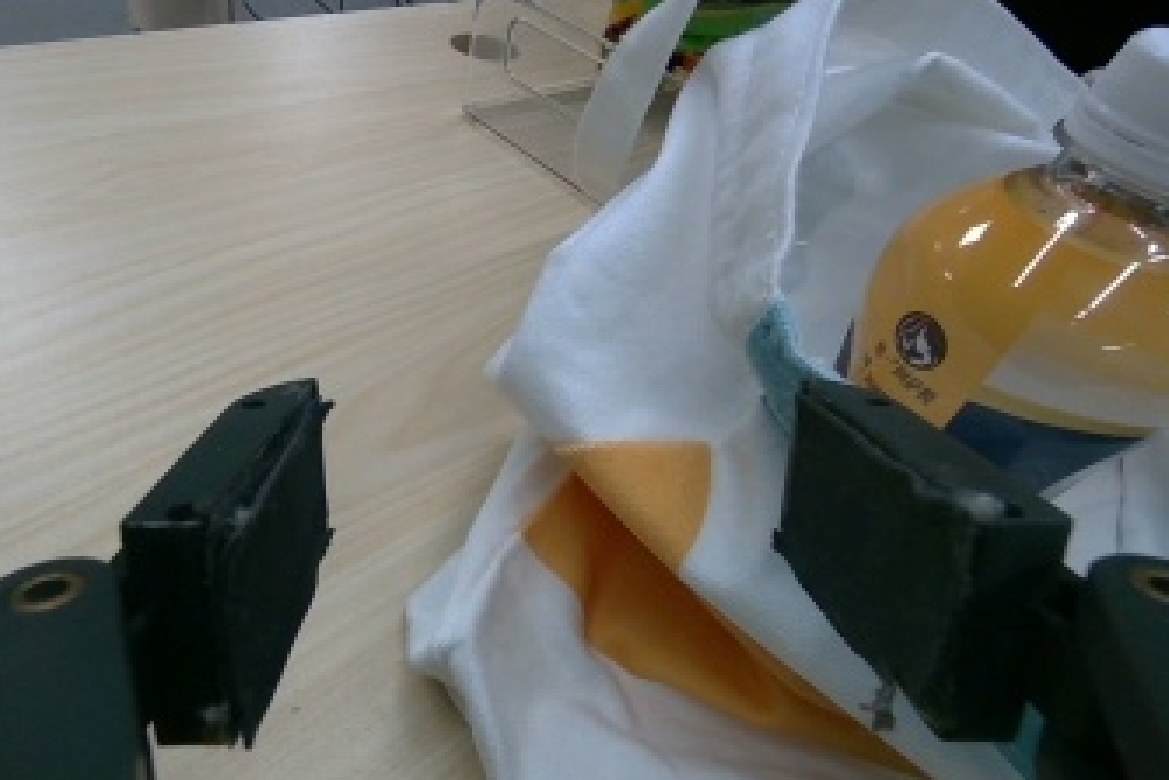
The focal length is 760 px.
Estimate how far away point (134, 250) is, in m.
0.306
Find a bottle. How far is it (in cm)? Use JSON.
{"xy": [1044, 320], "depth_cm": 13.0}
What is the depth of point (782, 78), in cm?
16.6
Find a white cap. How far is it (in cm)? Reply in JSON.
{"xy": [1153, 120], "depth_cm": 11.8}
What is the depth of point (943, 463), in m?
0.074
